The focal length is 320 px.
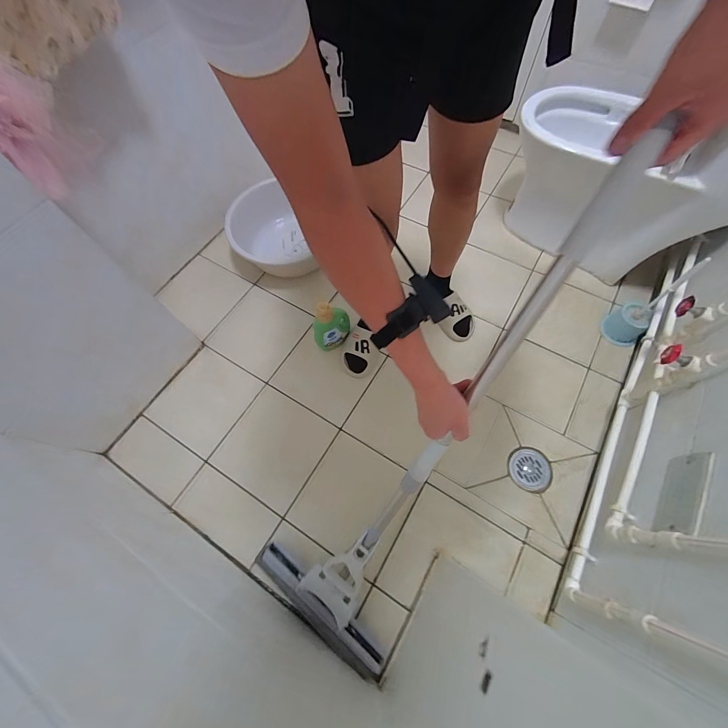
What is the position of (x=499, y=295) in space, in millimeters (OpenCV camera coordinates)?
(540, -273, 1286)

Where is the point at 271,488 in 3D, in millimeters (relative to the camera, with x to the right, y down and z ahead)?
(-278, 376, 976)

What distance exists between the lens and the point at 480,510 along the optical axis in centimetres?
93.3

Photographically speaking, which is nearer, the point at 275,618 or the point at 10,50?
the point at 10,50

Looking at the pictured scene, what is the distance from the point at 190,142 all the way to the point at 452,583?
164.8 cm

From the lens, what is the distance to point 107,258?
2.973 feet

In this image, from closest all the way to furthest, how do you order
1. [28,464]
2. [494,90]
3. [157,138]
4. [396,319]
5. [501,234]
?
[396,319] → [494,90] → [28,464] → [157,138] → [501,234]

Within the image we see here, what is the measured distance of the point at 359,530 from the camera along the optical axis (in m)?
0.87

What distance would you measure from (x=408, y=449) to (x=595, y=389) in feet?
2.16

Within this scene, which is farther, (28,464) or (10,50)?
(28,464)

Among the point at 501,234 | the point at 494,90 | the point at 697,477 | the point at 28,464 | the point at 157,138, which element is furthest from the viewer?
the point at 501,234

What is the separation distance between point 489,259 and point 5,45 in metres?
1.43

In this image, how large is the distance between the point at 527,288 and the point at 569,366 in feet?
1.08

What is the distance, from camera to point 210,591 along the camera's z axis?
86.1 cm

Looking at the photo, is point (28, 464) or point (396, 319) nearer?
point (396, 319)

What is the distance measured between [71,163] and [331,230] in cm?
74.4

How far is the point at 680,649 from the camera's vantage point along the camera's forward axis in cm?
52.2

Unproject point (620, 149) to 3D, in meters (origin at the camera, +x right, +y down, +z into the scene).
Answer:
(0.248, -0.207, 0.312)

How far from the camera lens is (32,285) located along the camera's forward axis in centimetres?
72.3

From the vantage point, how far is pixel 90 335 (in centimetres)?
90.6

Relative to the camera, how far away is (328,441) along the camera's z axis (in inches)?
40.18

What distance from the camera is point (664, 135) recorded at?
295mm

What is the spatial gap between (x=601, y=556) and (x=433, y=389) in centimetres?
67.3
